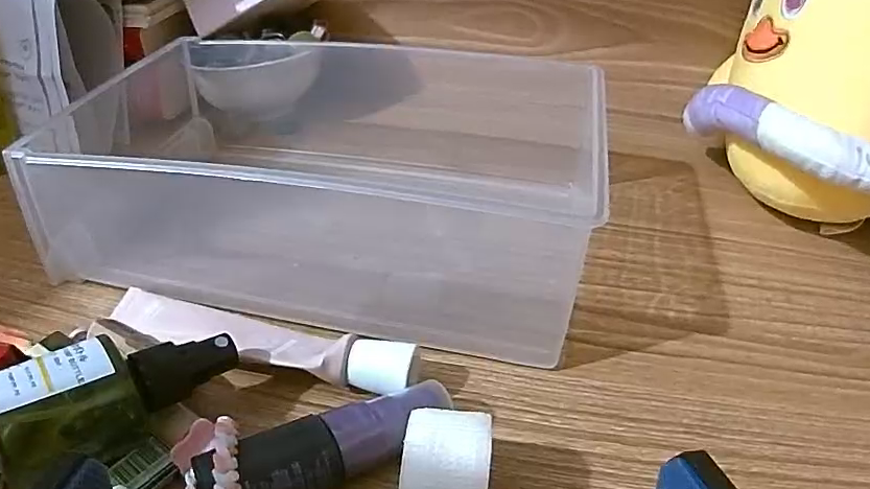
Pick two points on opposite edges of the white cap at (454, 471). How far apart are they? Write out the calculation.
Actual span ≈ 2.5 cm
Edges: (401, 467), (489, 475)
Span in pixels = √((489 − 401)² + (475 − 467)²) = 88 px
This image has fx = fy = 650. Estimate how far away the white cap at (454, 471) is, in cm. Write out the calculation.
Depth = focal length × actual span / span in pixels = 650 × 2.5 / 88 = 18.5 cm
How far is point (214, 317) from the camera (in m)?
0.266
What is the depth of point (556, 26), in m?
0.427
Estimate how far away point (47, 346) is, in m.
0.230
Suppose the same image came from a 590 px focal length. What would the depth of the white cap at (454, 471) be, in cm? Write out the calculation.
Depth = focal length × actual span / span in pixels = 590 × 2.5 / 88 = 16.8 cm
